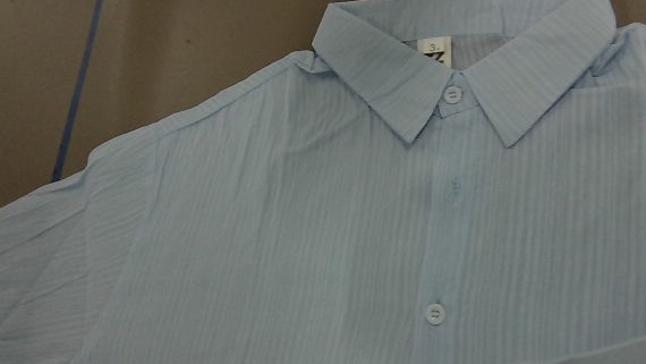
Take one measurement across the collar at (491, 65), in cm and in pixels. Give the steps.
Physical span ≈ 17.3 cm
Opposite edges: (347, 84), (599, 52)
Span in the image = √((599 − 347)² + (84 − 52)²) = 254 px
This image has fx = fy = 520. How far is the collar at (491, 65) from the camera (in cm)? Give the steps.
Depth = focal length × physical span ÷ span in the image = 520 × 17.3 ÷ 254 = 35.4 cm
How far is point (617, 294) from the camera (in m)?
0.294
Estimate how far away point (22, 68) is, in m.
0.535
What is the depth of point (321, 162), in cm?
38.5
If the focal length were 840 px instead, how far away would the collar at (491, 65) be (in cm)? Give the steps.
Depth = focal length × physical span ÷ span in the image = 840 × 17.3 ÷ 254 = 57.2 cm
